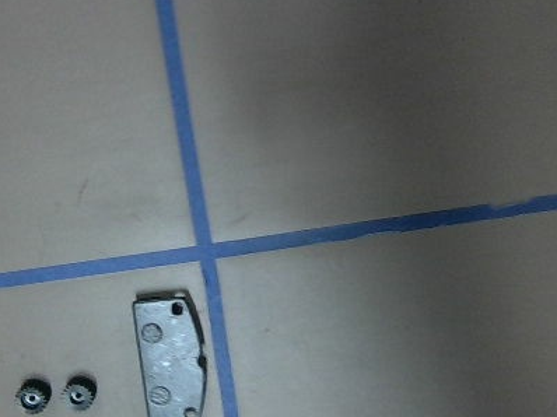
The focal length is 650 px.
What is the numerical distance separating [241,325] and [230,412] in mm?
64

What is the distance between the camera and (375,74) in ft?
1.272

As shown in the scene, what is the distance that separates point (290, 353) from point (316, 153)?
0.434 ft

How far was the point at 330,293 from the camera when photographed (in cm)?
41.6

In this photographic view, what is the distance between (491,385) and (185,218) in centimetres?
22.8

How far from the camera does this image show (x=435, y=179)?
0.402 m

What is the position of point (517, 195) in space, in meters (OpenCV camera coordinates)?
(0.144, -0.008, 0.406)

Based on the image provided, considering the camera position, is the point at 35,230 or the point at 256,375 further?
the point at 256,375

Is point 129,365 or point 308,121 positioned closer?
point 308,121

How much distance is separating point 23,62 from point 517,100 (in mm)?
290

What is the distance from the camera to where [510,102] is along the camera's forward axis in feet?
1.293

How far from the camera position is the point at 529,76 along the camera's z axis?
39.1cm

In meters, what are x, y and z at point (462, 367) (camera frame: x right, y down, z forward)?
(0.120, 0.104, 0.430)

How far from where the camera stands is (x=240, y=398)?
43.0 centimetres

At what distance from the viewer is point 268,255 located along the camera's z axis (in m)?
0.409

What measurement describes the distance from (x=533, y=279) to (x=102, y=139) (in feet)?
0.922

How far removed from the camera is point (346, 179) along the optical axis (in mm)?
401

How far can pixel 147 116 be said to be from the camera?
38.8cm

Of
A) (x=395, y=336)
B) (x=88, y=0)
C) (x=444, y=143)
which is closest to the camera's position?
(x=88, y=0)

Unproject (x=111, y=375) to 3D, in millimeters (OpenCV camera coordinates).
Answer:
(-112, 112, 423)

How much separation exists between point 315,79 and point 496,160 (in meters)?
0.119

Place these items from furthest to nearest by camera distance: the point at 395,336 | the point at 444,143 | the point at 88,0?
1. the point at 395,336
2. the point at 444,143
3. the point at 88,0
